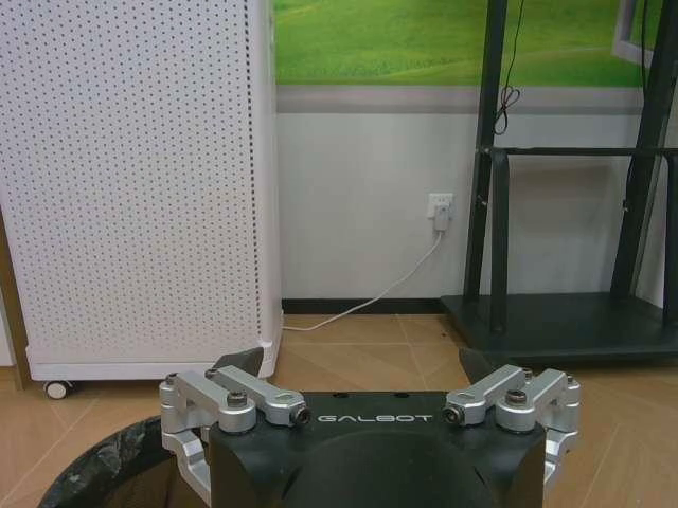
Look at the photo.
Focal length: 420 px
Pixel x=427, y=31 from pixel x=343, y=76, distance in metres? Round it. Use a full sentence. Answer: From pixel x=427, y=31 to pixel x=343, y=76 it is 0.3 m.
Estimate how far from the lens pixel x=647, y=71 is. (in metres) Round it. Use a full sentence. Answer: In camera coordinates, pixel x=647, y=71 has a depth of 1.3 m.
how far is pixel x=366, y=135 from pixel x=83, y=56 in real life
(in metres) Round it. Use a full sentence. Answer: The actual distance between pixel x=83, y=56 and pixel x=366, y=135 is close to 0.8 m.
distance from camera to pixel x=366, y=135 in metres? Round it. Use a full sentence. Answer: Relative to the camera, pixel x=366, y=135 sits at a depth of 1.3 m.
